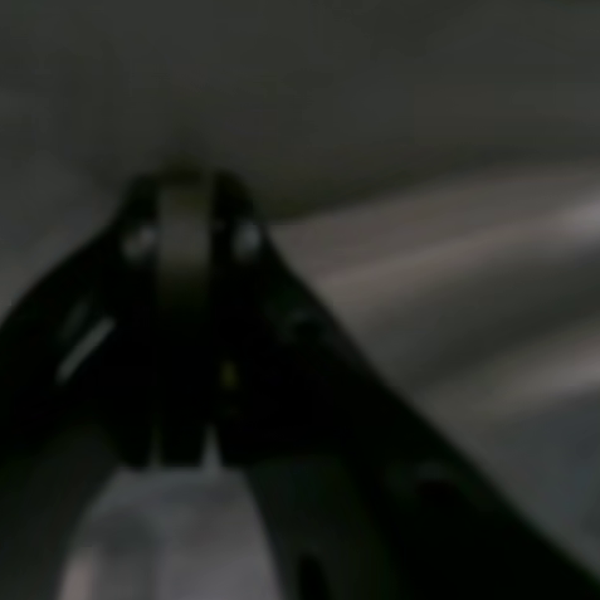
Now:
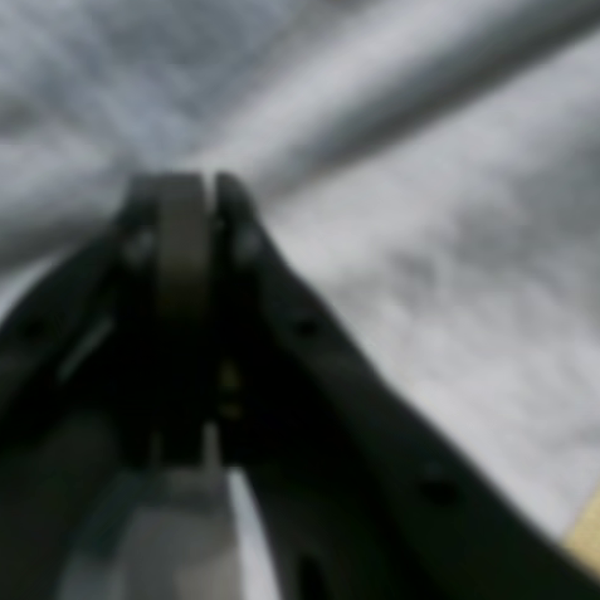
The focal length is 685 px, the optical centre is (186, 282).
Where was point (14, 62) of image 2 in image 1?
hidden
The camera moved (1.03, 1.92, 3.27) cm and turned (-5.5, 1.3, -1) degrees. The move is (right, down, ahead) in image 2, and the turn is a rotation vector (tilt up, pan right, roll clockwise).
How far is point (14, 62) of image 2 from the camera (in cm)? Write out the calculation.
Same point in image 1: hidden, so can't triangulate
Depth by eye ≈ 11.8 cm
